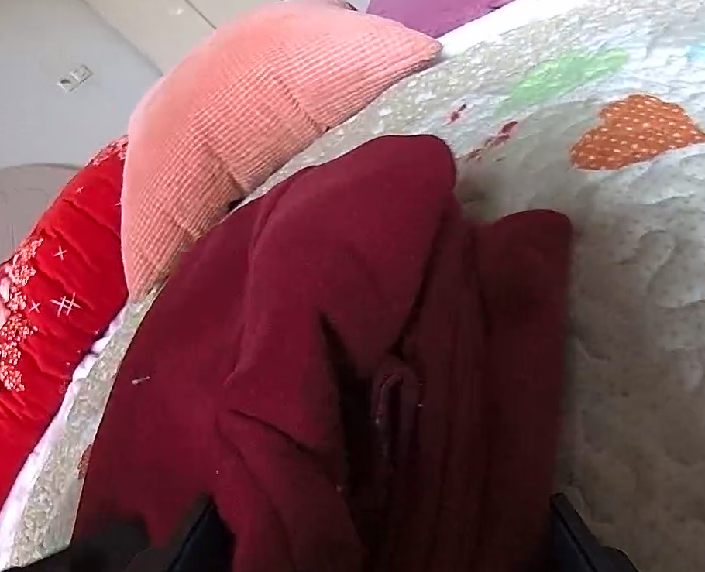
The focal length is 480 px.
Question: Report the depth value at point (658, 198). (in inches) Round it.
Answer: 6 inches

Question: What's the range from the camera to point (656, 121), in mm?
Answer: 169 millimetres

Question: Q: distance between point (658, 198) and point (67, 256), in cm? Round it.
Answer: 70 centimetres

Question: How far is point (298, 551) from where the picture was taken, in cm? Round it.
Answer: 8 centimetres

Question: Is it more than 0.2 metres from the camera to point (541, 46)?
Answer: yes

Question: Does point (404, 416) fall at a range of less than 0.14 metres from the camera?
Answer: yes

